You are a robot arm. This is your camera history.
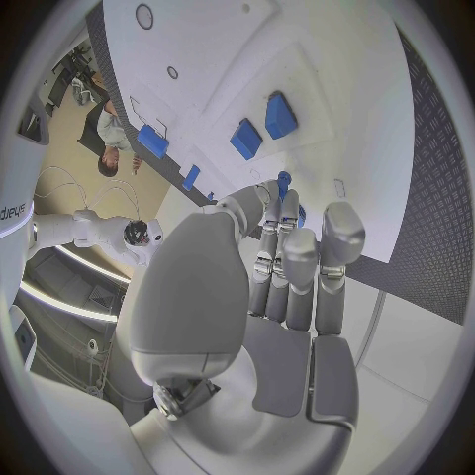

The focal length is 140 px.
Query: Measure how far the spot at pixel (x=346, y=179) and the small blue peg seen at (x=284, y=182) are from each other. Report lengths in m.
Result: Roughly 0.057 meters in a straight line.
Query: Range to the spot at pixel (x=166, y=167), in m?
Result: It's roughly 0.415 meters from the lens.
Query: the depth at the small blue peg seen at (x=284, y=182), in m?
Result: It's 0.114 meters away.
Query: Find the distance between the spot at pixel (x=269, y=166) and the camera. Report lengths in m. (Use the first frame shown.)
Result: That's 0.139 meters.
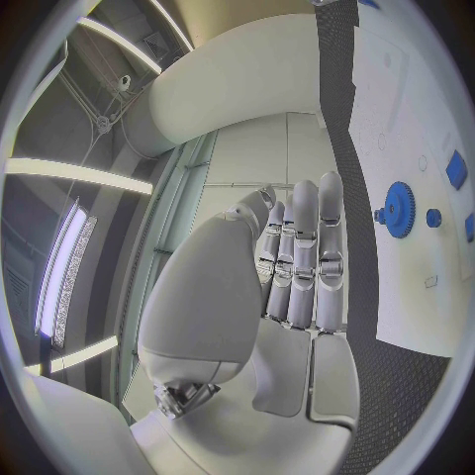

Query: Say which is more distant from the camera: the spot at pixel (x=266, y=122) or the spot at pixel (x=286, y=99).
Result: The spot at pixel (x=266, y=122) sits farther back.
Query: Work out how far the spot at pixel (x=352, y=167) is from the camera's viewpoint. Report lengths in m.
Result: The spot at pixel (x=352, y=167) sits about 0.247 meters away.
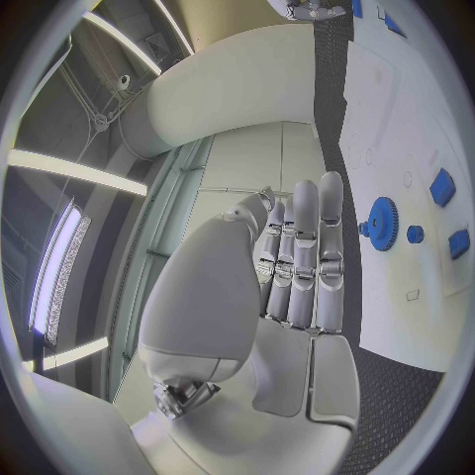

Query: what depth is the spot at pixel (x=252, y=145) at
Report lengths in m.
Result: Approximately 1.535 meters.
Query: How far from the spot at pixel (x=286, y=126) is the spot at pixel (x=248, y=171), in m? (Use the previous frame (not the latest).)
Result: Around 0.682 meters, point to point.
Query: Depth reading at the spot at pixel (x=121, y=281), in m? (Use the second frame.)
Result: It's 1.290 meters away.
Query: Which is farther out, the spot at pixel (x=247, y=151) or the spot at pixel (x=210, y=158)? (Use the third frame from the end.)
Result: The spot at pixel (x=210, y=158) is further.
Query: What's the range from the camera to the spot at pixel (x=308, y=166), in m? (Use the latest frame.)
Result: Close to 1.238 meters.
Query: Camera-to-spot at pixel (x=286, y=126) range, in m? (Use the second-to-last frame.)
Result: 1.380 meters.
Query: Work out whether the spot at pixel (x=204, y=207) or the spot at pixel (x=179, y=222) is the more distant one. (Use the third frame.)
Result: I think the spot at pixel (x=179, y=222).
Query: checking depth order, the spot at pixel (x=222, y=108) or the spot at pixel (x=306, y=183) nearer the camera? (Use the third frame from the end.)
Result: Pretty sure it's the spot at pixel (x=222, y=108).
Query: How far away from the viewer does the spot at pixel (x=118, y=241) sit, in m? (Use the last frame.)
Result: The spot at pixel (x=118, y=241) sits about 1.396 meters away.
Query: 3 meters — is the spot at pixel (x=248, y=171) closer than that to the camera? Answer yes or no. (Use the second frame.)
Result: Yes.
